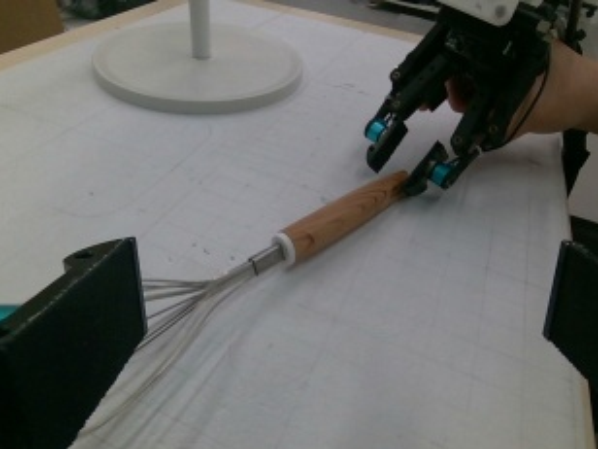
What distance is the wooden handle from the camera at? [m] A rough figure will do. Use a full sentence. -> Measured from the camera, the wooden handle is 0.25 m away.
At what distance from the camera does the white pole appear? [m] A rough figure will do. Use a full sentence. -> Judging by eye, the white pole is 0.42 m from the camera.
narrower than 0.01 m, the wooden handle? Return a boolean. -> False
what is distance between the white pole at column 200, row 45 and the wooden handle at column 315, row 232
[m] A rough figure will do. Use a full sentence. -> The vector from the white pole at column 200, row 45 to the wooden handle at column 315, row 232 has a length of 0.28 m.
